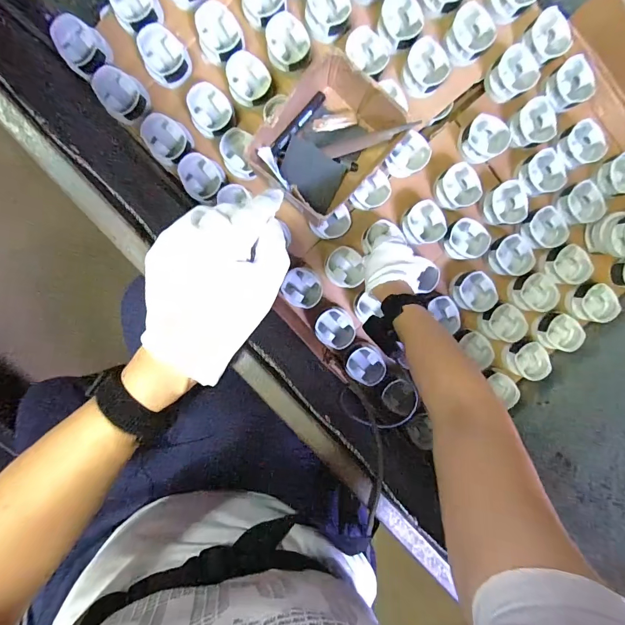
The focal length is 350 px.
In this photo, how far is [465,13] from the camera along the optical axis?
1.938 feet

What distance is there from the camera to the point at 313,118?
0.586 metres

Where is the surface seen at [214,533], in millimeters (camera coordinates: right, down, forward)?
(-91, 206, 327)

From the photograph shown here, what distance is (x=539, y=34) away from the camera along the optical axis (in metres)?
0.609

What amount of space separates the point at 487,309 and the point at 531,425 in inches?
8.62

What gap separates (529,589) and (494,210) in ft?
2.034

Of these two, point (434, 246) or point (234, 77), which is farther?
point (434, 246)

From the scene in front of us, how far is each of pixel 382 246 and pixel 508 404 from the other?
0.410m

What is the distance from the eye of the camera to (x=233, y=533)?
32.7 centimetres

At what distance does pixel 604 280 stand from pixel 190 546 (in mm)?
841

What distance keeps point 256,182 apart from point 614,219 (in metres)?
0.650

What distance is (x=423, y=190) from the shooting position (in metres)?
0.675

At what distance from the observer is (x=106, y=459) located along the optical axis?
24.1 cm

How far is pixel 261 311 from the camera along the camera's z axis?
0.266 metres

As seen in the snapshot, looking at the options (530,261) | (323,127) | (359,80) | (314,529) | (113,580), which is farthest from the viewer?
(530,261)

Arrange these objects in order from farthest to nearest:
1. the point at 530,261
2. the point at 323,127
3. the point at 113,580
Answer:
the point at 530,261, the point at 323,127, the point at 113,580

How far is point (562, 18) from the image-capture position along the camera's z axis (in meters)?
0.595

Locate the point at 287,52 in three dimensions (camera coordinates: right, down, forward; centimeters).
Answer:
(-4.2, -44.5, 60.0)

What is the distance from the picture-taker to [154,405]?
24.6 cm

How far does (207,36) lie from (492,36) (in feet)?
1.587

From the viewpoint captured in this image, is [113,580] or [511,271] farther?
[511,271]

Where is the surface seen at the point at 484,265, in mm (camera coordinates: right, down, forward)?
(334, -92, 681)

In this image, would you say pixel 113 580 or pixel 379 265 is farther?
pixel 379 265
